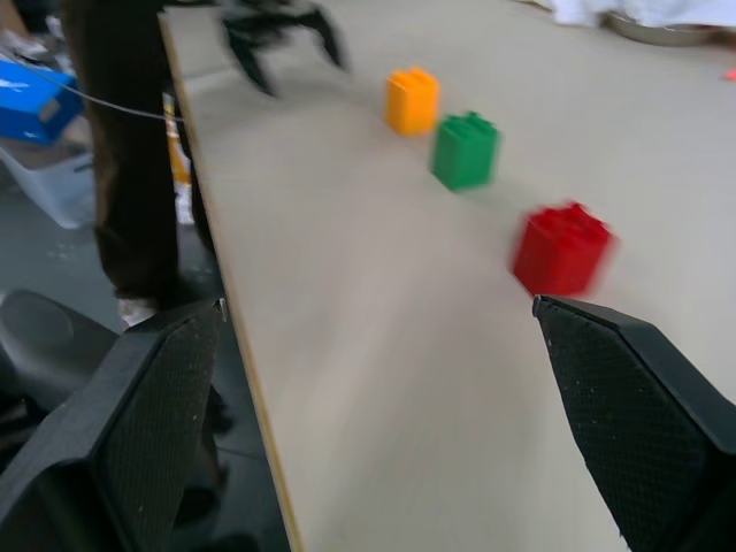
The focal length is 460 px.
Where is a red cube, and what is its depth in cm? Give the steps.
Position in the image: (566, 242)
Opposite edges: (524, 233), (597, 269)
Size in the image = sqrt((597 - 524)**2 + (269 - 233)**2) = 81 px
Physical size ~ 3.7 cm
Distance = focal length * physical size / size in the image = 460 * 3.7 / 81 = 21.0 cm
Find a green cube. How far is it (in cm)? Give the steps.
Position in the image: (466, 144)
Opposite edges: (458, 188), (473, 112)
Size in the image = sqrt((473 - 458)**2 + (188 - 112)**2) = 77 px
Physical size ~ 5.0 cm
Distance = focal length * physical size / size in the image = 460 * 5.0 / 77 = 29.9 cm
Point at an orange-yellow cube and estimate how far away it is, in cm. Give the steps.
Position in the image: (412, 91)
Opposite edges: (411, 134), (414, 68)
Size in the image = sqrt((414 - 411)**2 + (134 - 68)**2) = 66 px
Physical size ~ 5.0 cm
Distance = focal length * physical size / size in the image = 460 * 5.0 / 66 = 34.8 cm
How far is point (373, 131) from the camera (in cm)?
36.5
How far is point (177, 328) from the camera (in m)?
0.08
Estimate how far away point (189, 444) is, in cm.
7.7
